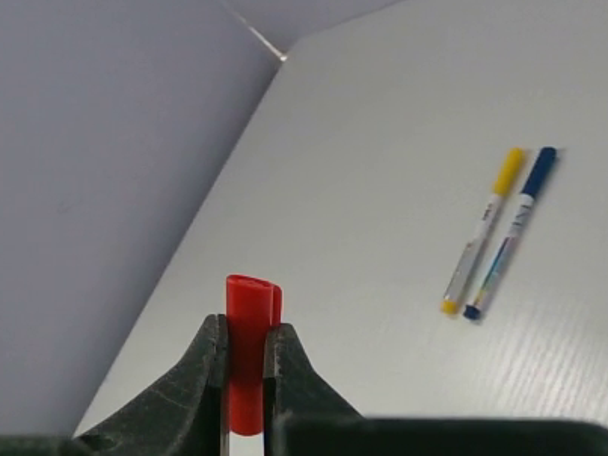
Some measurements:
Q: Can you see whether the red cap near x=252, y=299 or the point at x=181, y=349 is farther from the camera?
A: the point at x=181, y=349
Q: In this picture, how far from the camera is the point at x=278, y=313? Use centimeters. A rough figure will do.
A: about 14 cm
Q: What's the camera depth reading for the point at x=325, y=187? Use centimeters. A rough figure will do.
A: about 64 cm
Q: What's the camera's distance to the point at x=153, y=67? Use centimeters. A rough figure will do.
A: about 83 cm
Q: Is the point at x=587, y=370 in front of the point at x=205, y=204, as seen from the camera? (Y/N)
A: Y
